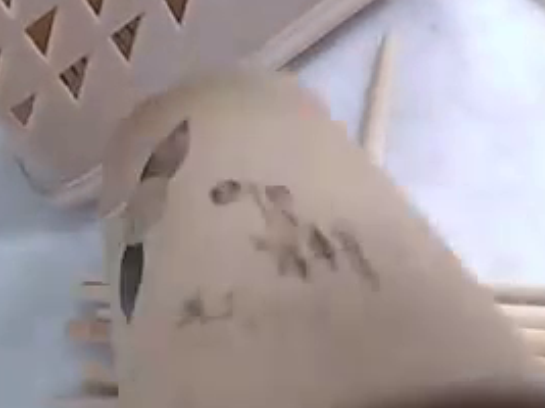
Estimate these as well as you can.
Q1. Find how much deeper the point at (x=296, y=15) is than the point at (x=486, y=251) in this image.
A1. 35 mm.

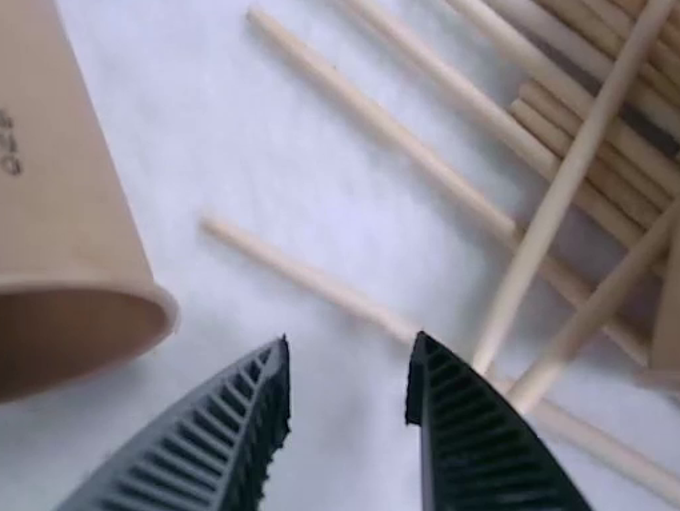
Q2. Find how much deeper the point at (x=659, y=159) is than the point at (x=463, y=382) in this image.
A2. 31 mm.

